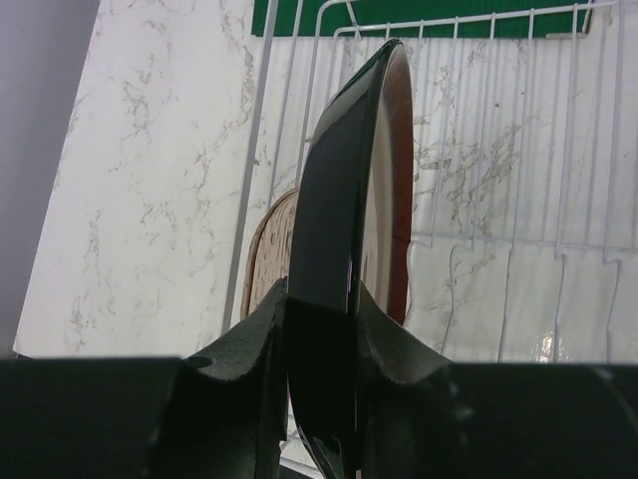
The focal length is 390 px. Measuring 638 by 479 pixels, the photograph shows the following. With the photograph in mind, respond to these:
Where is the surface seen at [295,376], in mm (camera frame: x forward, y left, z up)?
(113, 8, -39)

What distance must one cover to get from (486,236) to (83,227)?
18.04 inches

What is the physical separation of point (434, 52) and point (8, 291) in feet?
1.99

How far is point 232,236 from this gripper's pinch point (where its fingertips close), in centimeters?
27.5

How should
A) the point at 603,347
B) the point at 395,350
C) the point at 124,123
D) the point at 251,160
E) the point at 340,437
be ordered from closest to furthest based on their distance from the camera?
the point at 395,350 → the point at 340,437 → the point at 603,347 → the point at 251,160 → the point at 124,123

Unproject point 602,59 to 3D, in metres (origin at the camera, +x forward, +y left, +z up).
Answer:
(0.315, -0.227, 0.148)

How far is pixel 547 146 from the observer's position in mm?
321

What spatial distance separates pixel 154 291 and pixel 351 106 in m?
0.38

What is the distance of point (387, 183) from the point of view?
244 millimetres

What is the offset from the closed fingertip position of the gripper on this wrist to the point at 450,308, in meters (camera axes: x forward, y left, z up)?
(0.181, -0.108, -0.039)

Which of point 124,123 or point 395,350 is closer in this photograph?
point 395,350

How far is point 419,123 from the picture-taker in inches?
14.07

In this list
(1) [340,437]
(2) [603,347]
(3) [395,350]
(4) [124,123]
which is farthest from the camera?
(4) [124,123]

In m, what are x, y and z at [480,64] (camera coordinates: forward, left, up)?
(0.346, -0.139, 0.157)

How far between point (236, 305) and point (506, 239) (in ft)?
0.85

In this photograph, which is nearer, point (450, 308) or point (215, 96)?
point (450, 308)

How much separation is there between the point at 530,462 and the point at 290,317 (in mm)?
89

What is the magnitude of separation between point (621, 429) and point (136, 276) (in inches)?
18.69

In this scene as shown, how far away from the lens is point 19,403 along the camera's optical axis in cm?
3.3

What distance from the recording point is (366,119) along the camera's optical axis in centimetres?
11.3

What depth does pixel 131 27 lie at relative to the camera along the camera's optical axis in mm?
489

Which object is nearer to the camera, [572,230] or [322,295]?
[322,295]

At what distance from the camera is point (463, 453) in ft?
0.10

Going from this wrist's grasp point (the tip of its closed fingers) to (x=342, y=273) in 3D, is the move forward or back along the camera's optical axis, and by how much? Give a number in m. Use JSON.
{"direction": "back", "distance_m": 0.043}

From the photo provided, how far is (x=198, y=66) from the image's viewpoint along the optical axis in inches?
17.61

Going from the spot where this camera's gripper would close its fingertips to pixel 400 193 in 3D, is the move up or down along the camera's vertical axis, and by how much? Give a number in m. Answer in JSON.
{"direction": "up", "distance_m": 0.051}

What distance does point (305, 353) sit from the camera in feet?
0.36
